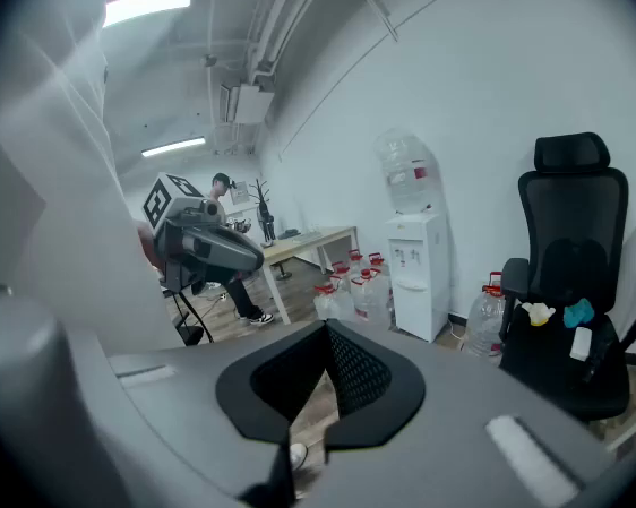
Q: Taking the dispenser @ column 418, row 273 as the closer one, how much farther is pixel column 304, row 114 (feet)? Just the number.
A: 3.0
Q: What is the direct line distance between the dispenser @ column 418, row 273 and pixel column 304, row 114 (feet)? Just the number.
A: 7.5
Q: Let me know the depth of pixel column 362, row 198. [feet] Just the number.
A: 5.0
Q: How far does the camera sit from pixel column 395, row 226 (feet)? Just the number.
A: 3.1
